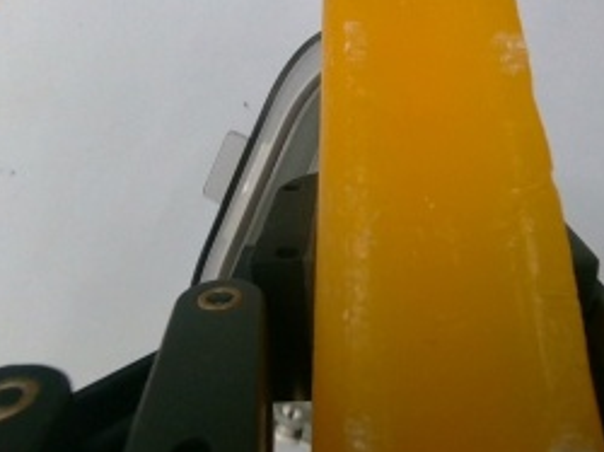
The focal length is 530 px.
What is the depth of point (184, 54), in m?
0.224
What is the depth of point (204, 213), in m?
0.211
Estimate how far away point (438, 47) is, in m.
0.085
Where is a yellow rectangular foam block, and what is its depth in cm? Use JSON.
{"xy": [457, 429], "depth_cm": 6.5}
